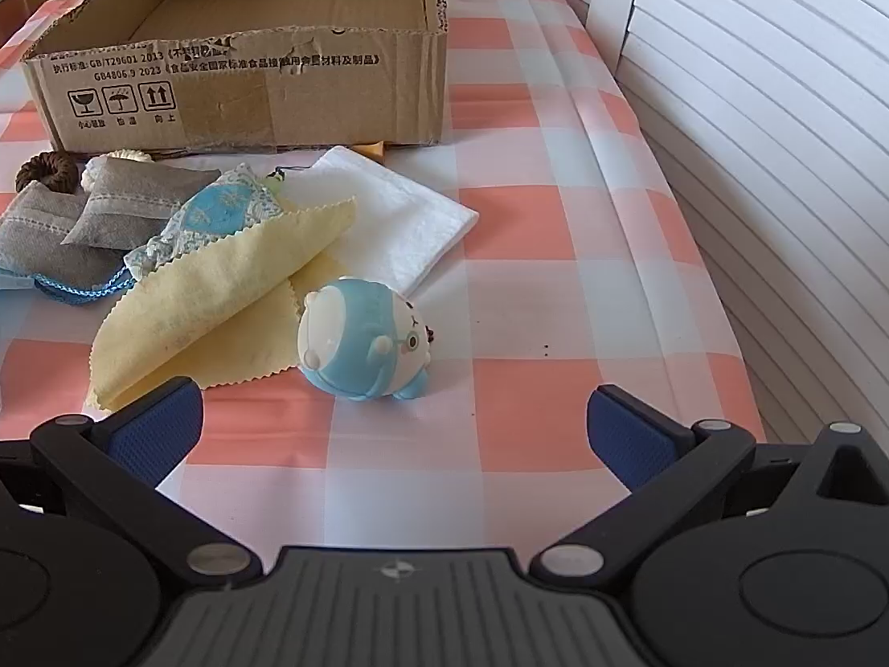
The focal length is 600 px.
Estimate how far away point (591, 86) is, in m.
0.409
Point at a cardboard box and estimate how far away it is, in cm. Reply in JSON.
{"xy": [312, 35], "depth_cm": 29.8}
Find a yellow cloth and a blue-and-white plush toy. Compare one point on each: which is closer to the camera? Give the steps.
Yellow cloth: pixel (218, 314), depth ≈ 23.9 cm
Blue-and-white plush toy: pixel (361, 340), depth ≈ 21.0 cm
Comparison: 21.0 < 23.9
Closer: blue-and-white plush toy
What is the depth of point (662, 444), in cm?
9.5
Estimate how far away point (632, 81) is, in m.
0.485
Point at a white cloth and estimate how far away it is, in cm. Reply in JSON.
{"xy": [406, 223], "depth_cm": 29.7}
